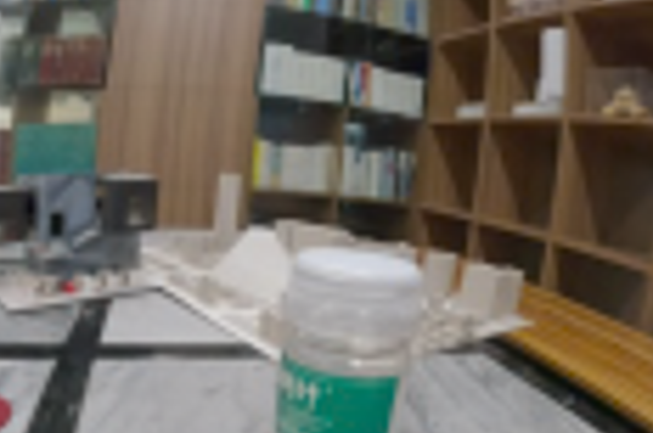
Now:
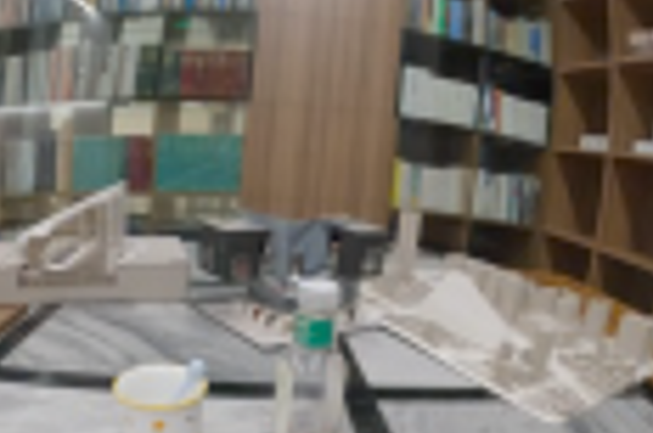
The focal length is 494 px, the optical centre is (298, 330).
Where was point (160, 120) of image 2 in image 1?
[21, 113]
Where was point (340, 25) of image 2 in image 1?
[200, 4]
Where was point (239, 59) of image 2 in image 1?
[98, 44]
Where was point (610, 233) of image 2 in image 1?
[490, 202]
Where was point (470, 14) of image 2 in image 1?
out of view
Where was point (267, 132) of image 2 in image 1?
[121, 116]
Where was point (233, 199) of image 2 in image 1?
hidden
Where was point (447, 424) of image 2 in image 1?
[167, 382]
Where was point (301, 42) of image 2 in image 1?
[159, 23]
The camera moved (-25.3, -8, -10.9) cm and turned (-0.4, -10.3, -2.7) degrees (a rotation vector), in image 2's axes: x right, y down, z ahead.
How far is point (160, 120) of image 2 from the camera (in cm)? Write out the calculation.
In image 1: (21, 113)
Lens distortion: too large to triangulate
Depth ≈ 224.8 cm
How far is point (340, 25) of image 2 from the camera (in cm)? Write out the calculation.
In image 1: (200, 4)
Lens distortion: too large to triangulate
Depth ≈ 212.9 cm
